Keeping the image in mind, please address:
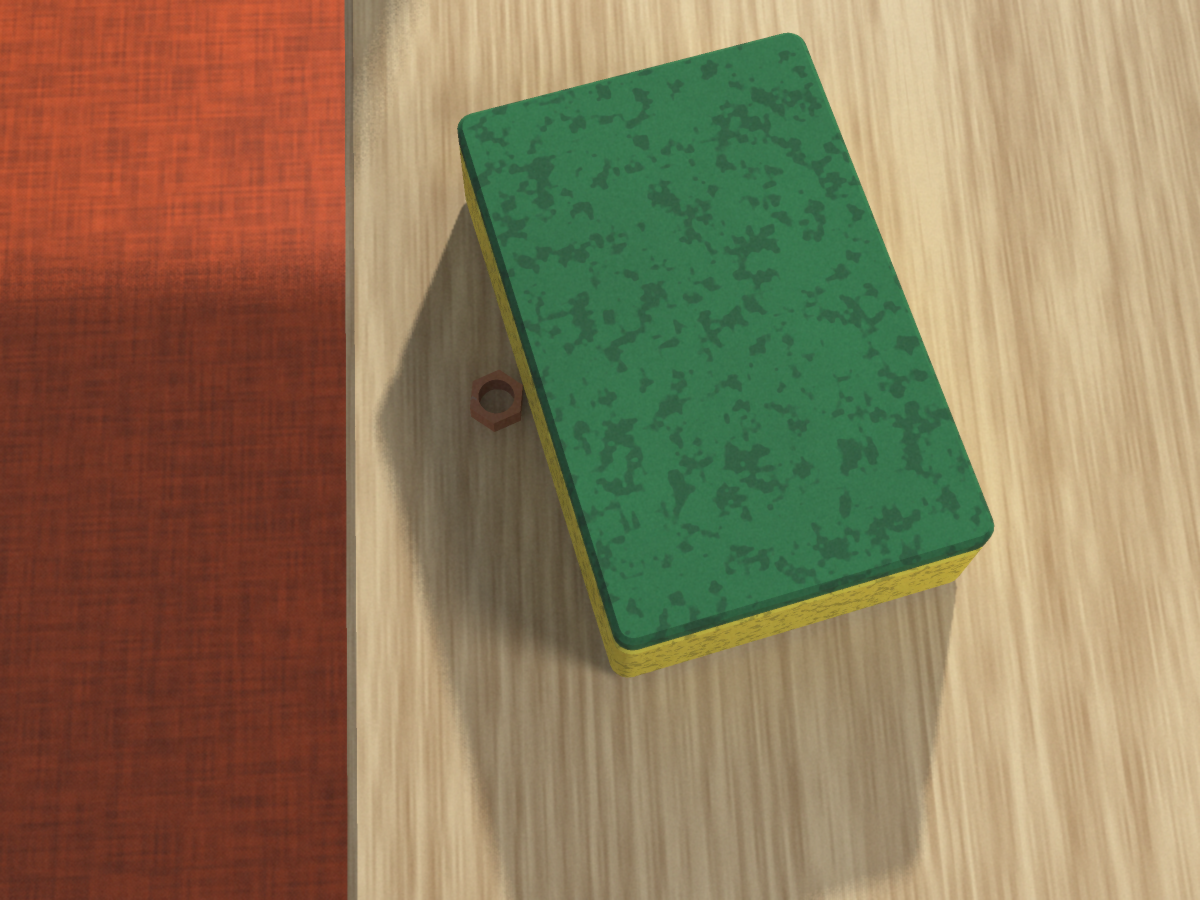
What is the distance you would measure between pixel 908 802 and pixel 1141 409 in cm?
9.1

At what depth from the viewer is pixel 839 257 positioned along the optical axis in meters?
0.32

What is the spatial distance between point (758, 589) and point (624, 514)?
26mm

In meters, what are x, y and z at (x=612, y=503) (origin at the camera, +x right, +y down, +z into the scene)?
(0.002, 0.009, 0.301)

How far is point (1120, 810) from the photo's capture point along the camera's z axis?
0.32 meters

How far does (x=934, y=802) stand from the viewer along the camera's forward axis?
0.32m

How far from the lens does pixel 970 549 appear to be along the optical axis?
303 mm

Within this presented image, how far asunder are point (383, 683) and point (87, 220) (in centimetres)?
86.8

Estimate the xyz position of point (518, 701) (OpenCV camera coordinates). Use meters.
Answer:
(-0.015, 0.046, 0.319)

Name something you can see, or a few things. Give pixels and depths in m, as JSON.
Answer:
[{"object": "sponge", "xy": [717, 354], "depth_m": 0.311}]

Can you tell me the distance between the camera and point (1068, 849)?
312 millimetres

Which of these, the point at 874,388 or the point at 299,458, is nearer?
the point at 874,388

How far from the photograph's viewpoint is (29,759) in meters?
1.00

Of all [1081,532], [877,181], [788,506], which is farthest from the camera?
[877,181]

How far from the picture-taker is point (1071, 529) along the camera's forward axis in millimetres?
332

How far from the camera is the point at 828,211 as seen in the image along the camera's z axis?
1.052ft

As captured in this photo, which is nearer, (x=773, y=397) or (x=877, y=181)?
(x=773, y=397)

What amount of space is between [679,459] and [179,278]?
0.85 metres
